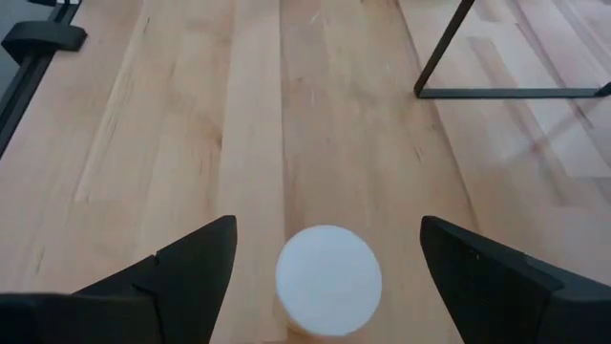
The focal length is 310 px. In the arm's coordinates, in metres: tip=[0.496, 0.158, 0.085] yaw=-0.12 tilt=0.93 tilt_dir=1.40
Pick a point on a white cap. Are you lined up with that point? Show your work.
White cap: at (328, 280)
Going straight down, the gripper lands at: (323, 250)
Offset right in the image ≈ 0.001 m
Offset up in the image ≈ -0.012 m
Image right, in the arm's axes = (cos(yaw), sin(yaw)) = (cos(-0.12), sin(-0.12)) = (0.993, -0.120)
Image up, in the arm's axes = (-sin(yaw), cos(yaw)) = (0.120, 0.993)
Move = offset right * image right + offset up * image up = 0.001 * (0.993, -0.120) + (-0.012) * (0.120, 0.993) = (0.000, -0.012) m
Target = tip + move = (0.496, 0.158) + (0.000, -0.012) = (0.496, 0.146) m
Distance to move = sqrt(0.000^2 + (-0.012)^2) = 0.012 m
Lined up (within 0.02 m)? 0.012 < 0.02, so yes
